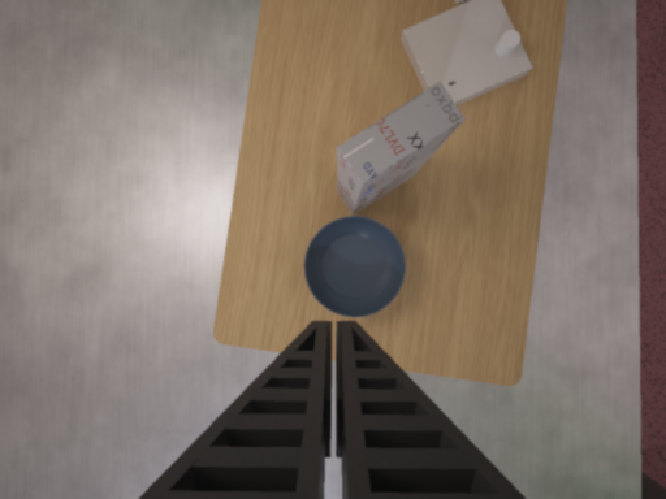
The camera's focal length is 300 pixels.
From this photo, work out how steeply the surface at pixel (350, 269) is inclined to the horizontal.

0 deg

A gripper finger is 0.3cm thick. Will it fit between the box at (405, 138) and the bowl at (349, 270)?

yes

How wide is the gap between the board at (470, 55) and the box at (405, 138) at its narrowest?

6.1cm

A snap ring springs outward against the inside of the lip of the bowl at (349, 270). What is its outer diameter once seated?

9.8cm

